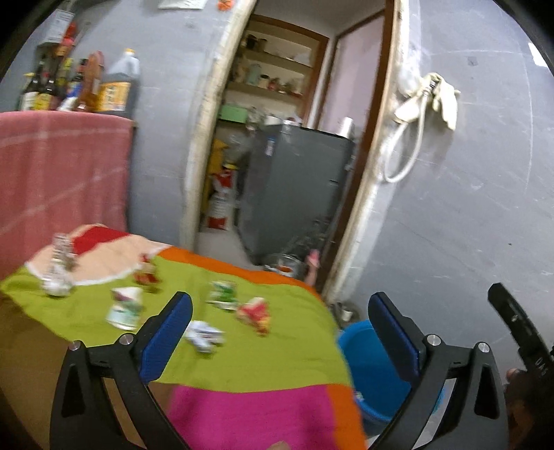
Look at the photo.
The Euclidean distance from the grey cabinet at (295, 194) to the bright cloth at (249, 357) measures 40.5 in.
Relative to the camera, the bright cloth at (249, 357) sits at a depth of 8.9 in.
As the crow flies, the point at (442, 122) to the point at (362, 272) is 32.6 in.
